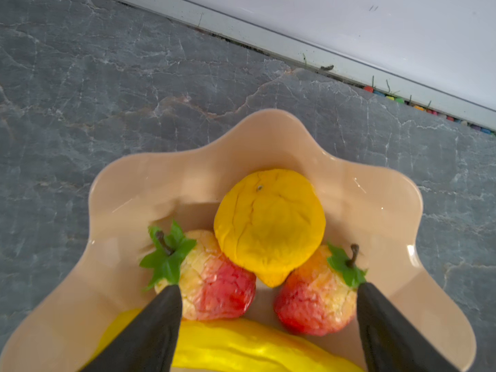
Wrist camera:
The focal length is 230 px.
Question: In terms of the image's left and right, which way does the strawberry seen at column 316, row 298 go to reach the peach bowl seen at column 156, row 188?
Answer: left

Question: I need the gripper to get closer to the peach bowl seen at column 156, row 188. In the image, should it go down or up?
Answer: up

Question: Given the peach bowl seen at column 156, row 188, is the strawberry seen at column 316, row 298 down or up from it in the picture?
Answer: down

